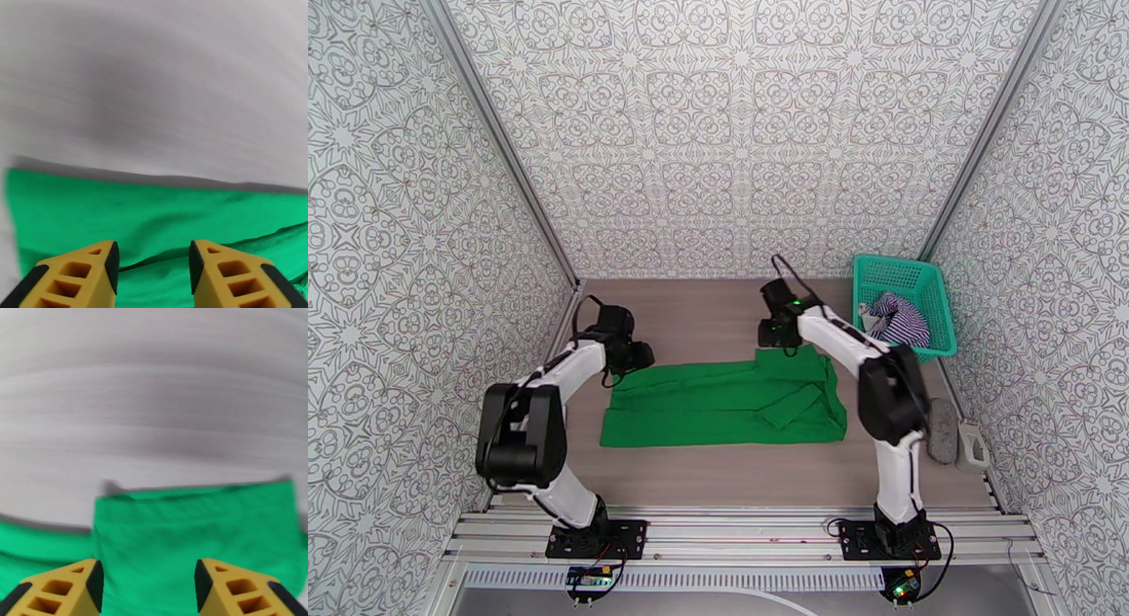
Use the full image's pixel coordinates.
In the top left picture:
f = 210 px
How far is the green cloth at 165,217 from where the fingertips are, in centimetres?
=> 6.4
